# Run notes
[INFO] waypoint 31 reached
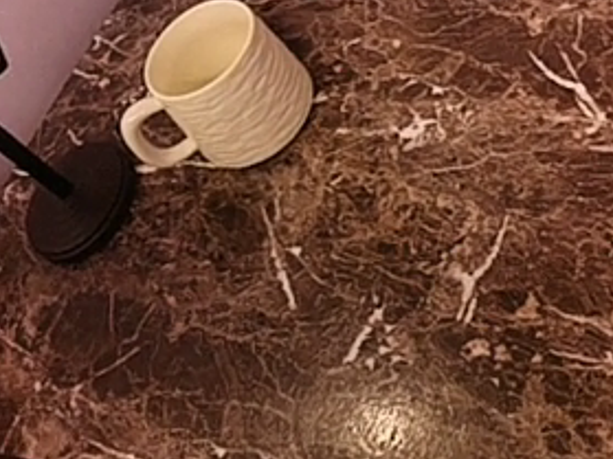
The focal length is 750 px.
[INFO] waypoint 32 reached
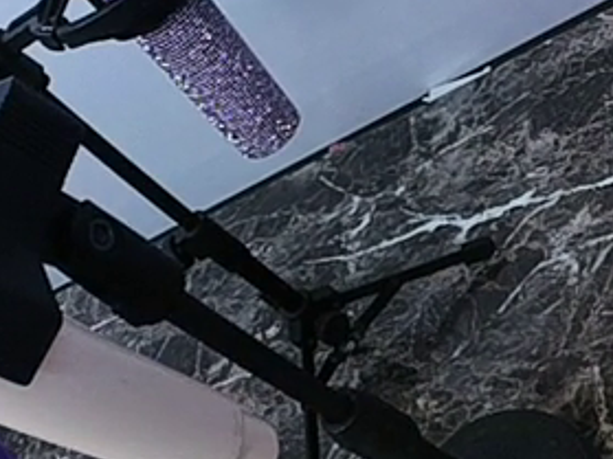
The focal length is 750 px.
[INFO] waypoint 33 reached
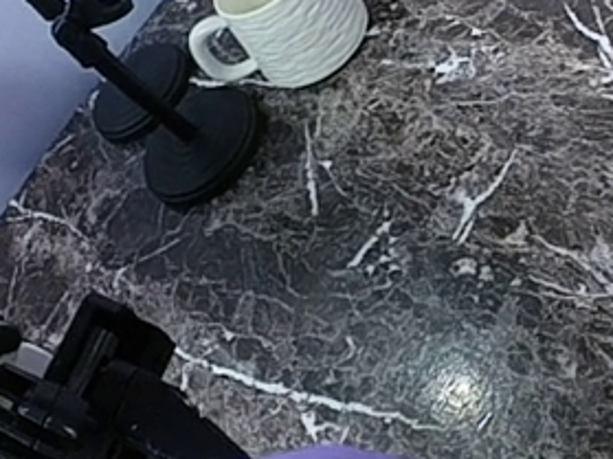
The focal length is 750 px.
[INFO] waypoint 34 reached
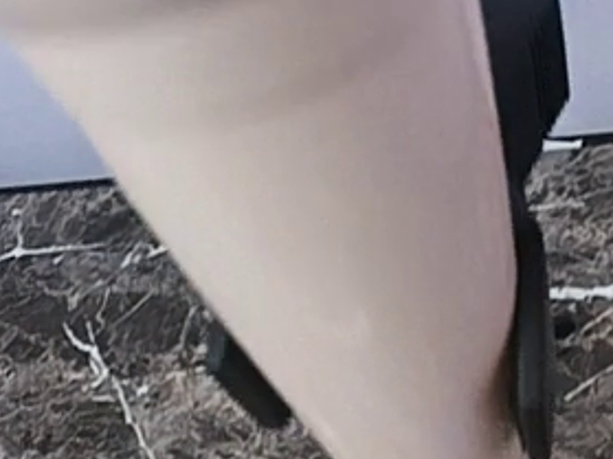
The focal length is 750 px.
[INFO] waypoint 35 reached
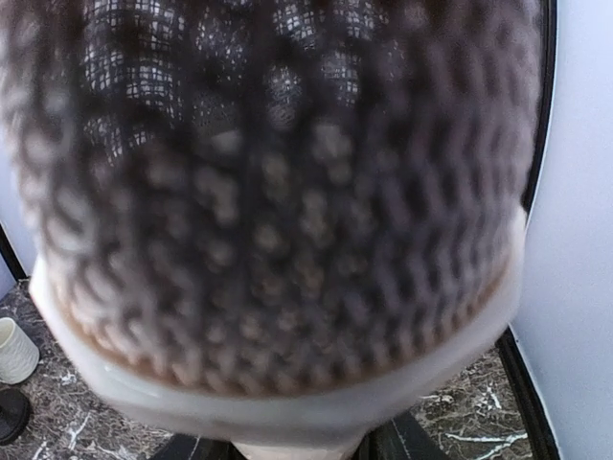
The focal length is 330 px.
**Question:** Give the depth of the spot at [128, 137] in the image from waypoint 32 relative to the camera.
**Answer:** 70.8 centimetres

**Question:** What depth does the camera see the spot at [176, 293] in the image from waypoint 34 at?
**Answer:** 57.1 centimetres

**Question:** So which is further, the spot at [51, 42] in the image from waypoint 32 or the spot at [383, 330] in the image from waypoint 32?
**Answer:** The spot at [383, 330] in the image from waypoint 32

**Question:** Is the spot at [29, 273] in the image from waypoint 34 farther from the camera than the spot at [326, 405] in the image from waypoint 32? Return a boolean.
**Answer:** True

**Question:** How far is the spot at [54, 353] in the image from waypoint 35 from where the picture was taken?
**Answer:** 46.8 centimetres

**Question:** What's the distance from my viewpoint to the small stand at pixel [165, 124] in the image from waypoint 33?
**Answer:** 60.5 centimetres

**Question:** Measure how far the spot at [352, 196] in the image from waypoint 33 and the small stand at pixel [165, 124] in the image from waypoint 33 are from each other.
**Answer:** 18.5 centimetres

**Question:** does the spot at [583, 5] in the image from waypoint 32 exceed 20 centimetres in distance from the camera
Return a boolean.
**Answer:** True

